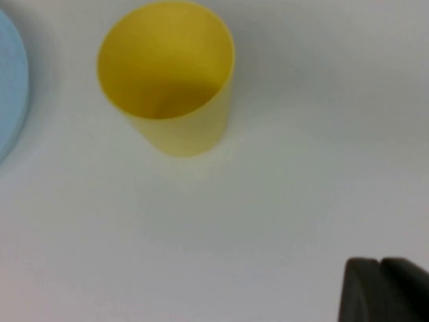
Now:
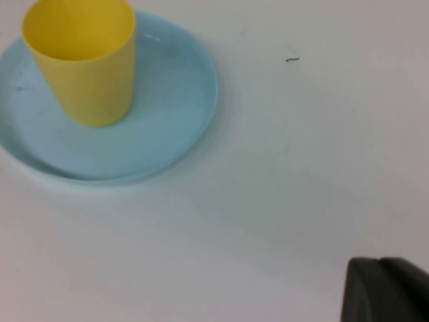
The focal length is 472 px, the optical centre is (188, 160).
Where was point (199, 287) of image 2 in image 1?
[169, 299]
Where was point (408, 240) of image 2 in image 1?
[375, 188]
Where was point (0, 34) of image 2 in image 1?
out of view
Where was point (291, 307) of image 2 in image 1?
[266, 294]
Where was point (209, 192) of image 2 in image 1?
[158, 193]
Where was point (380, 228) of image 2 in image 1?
[343, 182]
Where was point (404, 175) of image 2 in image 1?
[359, 113]
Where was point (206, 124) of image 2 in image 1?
hidden
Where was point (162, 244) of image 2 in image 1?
[123, 265]
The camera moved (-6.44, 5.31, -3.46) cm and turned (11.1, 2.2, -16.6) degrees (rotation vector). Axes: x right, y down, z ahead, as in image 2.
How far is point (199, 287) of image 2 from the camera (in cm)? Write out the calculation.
In image 1: (169, 299)
Lens distortion: small
Corrected for the turn = (169, 299) rotated by (-11.1, -2.2, 16.6) degrees = (93, 390)
Disparity in x = 93 - 199 = -106 px
Pixels from centre = 93 - 188 = -95 px
Depth = (focal length * move right - pixels from centre * move ahead) / disparity = (472 * (-6.44) - (-95) * (-3.46)) / (-106) = (-3039.68 - 328.7) / (-106) = -3368.38 / (-106) = 31.8 cm
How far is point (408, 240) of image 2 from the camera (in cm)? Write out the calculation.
In image 1: (375, 188)
Lens distortion: small
Corrected for the turn = (375, 188) rotated by (-11.1, -2.2, 16.6) degrees = (332, 332)
Disparity in y = 332 - 240 = 92 px
Pixels from centre = 332 - 160 = 172 px
Depth = (focal length * move down - pixels from centre * move ahead) / disparity = (472 * 5.31 - 172 * (-3.46)) / 92 = (2506.32 - (-595.12)) / 92 = 3101.44 / 92 = 33.7 cm
